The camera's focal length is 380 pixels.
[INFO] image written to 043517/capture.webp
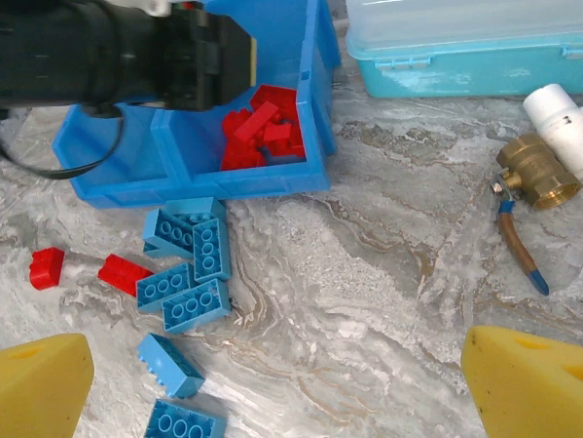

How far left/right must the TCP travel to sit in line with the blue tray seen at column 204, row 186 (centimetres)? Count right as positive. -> -7.2
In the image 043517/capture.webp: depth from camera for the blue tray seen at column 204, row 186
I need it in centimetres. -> 39.8
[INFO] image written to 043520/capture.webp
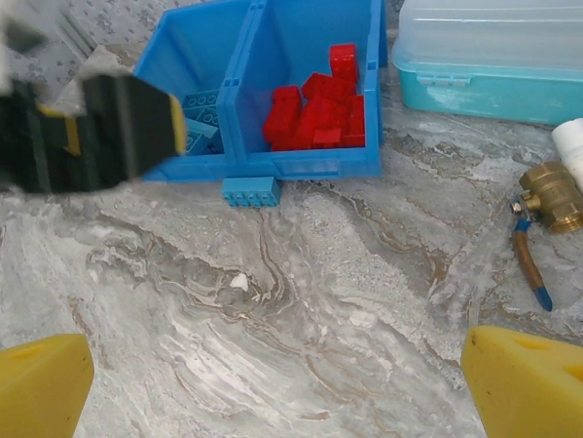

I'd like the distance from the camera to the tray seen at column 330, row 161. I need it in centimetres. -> 38.6
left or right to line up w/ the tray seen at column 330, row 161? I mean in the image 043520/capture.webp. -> right
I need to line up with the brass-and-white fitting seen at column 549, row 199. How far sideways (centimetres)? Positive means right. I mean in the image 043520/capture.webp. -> +23.9
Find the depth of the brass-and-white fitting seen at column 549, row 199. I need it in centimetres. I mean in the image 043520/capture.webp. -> 32.5
